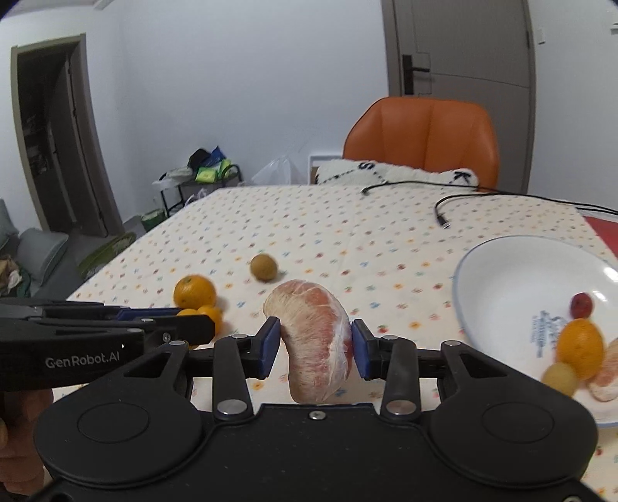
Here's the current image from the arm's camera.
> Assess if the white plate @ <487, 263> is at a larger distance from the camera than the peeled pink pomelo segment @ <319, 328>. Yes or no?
yes
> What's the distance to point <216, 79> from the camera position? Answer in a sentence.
In this image, the depth of point <216, 79> is roughly 158.6cm.
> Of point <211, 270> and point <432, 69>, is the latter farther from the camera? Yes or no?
yes
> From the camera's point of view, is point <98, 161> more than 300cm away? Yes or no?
no
